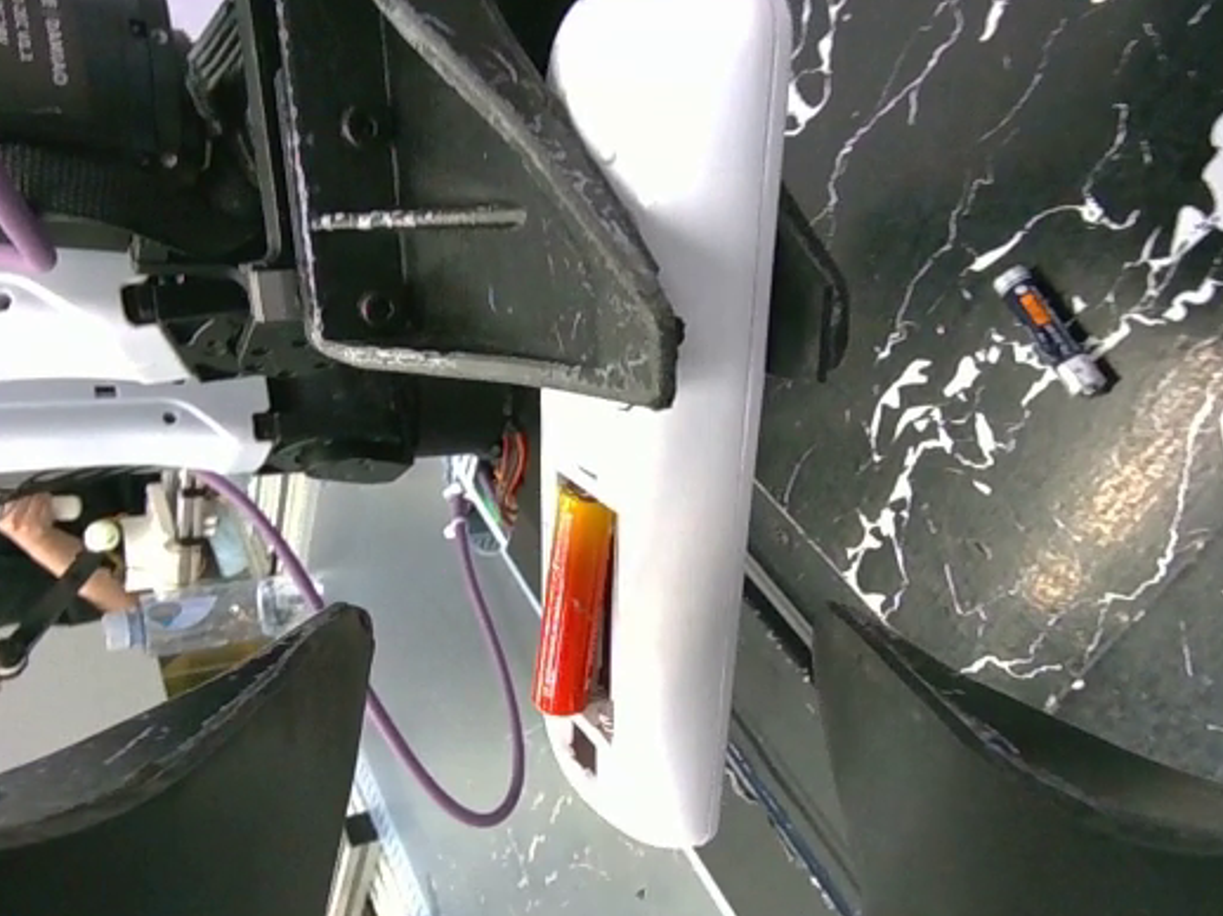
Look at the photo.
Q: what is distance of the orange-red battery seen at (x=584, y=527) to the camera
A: 150 millimetres
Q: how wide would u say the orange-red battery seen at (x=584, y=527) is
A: 11 millimetres
